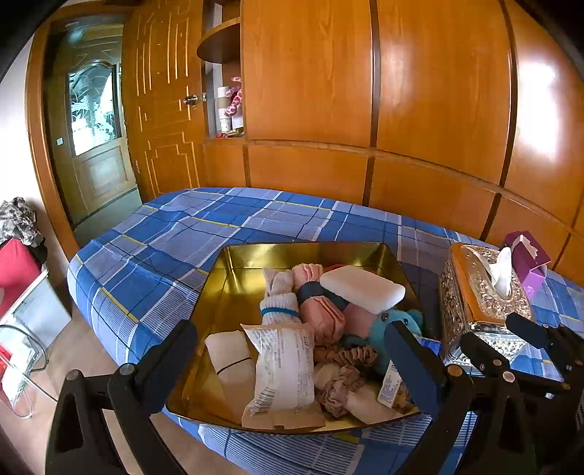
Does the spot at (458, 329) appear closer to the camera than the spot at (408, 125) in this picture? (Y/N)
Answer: Y
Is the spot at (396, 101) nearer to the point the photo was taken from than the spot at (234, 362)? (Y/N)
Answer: N
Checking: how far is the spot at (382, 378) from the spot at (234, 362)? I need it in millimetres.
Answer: 157
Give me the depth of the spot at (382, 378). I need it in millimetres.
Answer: 196
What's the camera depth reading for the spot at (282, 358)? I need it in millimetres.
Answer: 190
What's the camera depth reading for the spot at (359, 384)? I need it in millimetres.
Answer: 188
